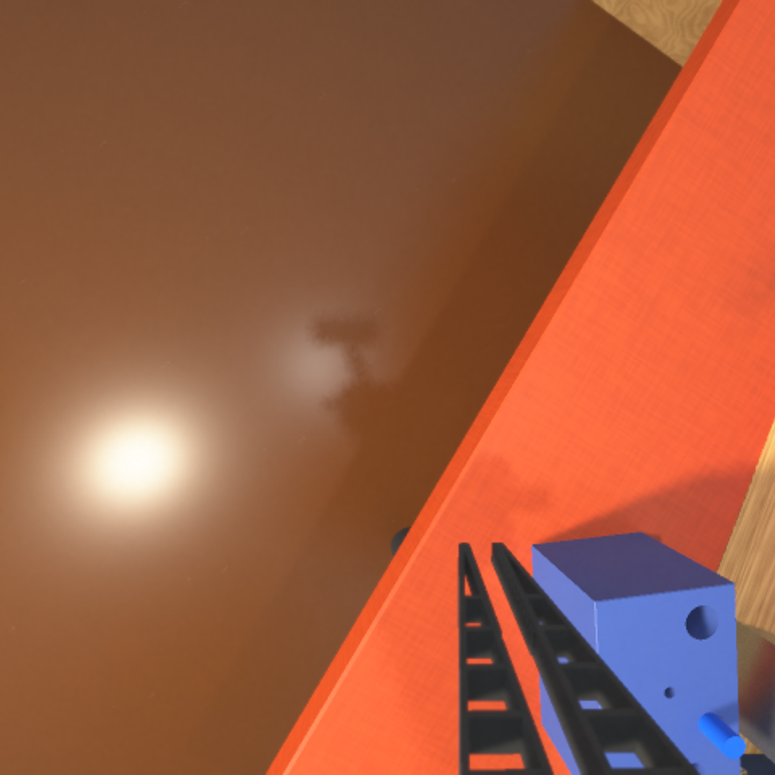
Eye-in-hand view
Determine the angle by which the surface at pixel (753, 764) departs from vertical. Roughly 0°.
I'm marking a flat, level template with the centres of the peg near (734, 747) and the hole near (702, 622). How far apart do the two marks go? Roughly 49 mm.
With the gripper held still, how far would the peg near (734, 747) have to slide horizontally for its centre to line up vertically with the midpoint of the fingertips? Roughly 172 mm.
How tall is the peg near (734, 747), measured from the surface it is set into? Roughly 14 mm.
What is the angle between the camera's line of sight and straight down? Roughly 8°.
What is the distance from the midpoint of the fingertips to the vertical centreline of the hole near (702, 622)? Roughly 141 mm.
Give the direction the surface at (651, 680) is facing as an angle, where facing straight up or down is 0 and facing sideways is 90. Roughly 0°.
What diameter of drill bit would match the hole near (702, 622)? Roughly 16 mm.
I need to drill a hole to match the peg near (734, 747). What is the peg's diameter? Roughly 10 mm.
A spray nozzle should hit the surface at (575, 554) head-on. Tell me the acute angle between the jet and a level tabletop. Roughly 0°.
